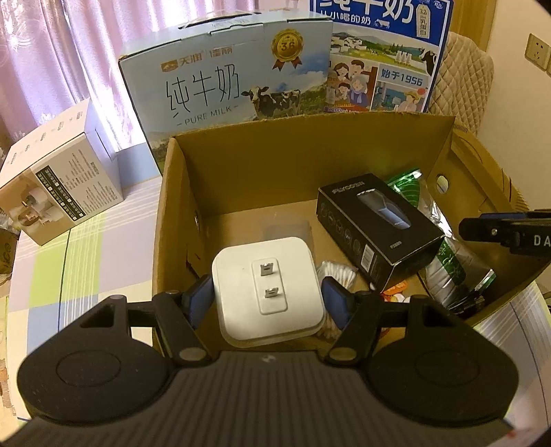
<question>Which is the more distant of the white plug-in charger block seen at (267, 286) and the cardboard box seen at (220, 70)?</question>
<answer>My answer is the cardboard box.</answer>
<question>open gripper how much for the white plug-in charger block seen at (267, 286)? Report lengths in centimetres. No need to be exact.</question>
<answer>Best guess: 6 cm.</answer>
